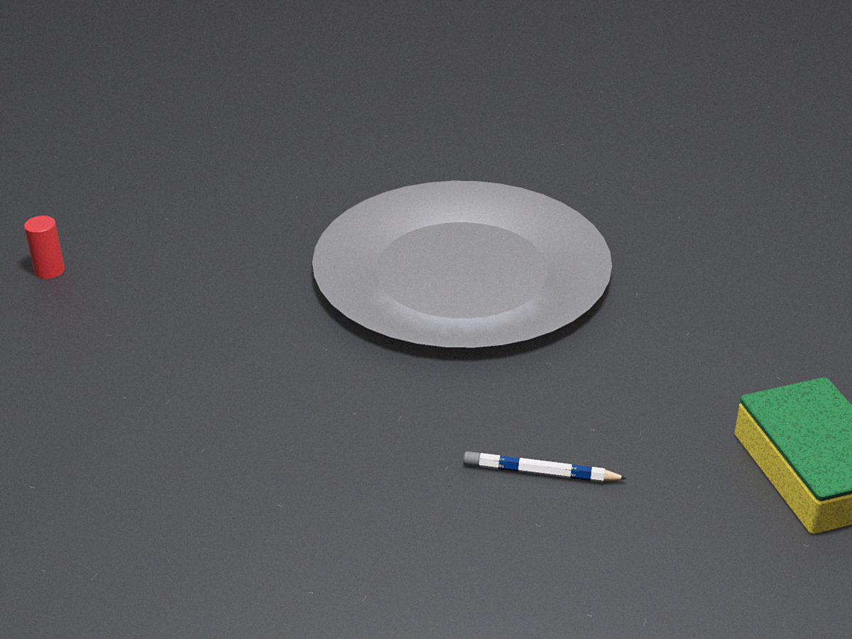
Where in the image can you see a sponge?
(803, 448)

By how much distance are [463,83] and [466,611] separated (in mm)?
768

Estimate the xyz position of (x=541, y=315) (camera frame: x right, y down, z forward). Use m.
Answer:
(0.097, -0.003, 1.105)

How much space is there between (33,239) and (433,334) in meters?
0.364

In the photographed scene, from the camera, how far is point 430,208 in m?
1.247

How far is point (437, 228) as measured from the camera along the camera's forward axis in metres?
1.230

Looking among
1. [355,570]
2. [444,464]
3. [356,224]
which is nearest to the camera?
[355,570]

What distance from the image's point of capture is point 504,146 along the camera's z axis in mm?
1363

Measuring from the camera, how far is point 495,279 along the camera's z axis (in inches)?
45.75

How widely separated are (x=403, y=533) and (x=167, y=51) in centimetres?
83.7

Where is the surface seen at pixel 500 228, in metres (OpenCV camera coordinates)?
(0.070, -0.085, 1.229)

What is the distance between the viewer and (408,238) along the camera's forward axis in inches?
47.91

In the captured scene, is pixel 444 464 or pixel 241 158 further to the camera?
pixel 241 158

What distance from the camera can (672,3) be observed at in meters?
1.654

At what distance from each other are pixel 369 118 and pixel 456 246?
272mm

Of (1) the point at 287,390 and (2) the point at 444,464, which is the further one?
(1) the point at 287,390

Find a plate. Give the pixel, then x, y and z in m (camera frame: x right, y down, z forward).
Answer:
[461, 263], at (0.032, -0.050, 1.182)

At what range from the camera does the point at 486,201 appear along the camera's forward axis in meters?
1.254

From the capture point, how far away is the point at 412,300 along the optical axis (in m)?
1.137
